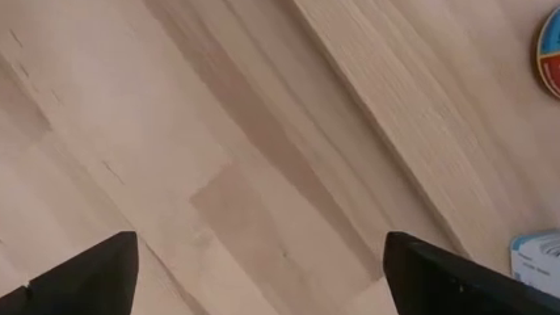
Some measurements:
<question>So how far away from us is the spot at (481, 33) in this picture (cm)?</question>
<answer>Depth: 32.0 centimetres.</answer>
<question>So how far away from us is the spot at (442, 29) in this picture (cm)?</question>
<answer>Depth: 31.3 centimetres.</answer>
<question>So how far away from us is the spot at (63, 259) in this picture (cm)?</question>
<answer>Depth: 31.0 centimetres.</answer>
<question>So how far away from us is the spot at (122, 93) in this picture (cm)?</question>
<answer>Depth: 31.2 centimetres.</answer>
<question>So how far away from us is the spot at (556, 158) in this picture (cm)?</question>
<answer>Depth: 33.9 centimetres.</answer>
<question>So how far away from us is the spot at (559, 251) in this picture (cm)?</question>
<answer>Depth: 29.9 centimetres.</answer>
